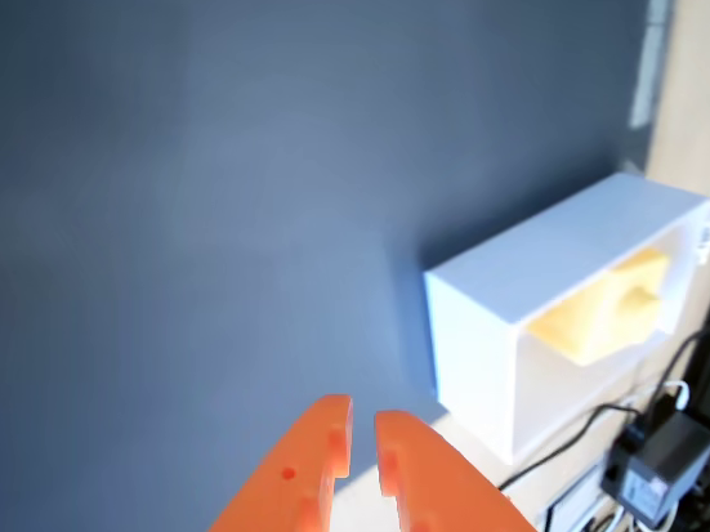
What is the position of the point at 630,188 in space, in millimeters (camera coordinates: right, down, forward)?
(170, -48, 280)

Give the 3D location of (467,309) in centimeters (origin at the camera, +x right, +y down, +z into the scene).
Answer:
(5.7, 2.2, 22.5)

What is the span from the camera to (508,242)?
0.254m

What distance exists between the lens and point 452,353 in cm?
26.2

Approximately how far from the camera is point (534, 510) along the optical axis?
476 mm

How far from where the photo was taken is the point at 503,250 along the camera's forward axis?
0.249m

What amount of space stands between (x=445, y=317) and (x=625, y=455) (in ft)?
1.407

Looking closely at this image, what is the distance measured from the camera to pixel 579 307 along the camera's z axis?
0.890 ft

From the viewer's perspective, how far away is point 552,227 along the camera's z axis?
0.259m

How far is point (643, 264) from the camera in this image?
265mm

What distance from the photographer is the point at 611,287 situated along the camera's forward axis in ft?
0.846

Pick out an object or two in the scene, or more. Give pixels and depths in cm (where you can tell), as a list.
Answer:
- box (496, 281): 22.7 cm
- small power adapter (660, 459)
- yellow block (606, 312)

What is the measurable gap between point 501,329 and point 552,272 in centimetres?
4.5
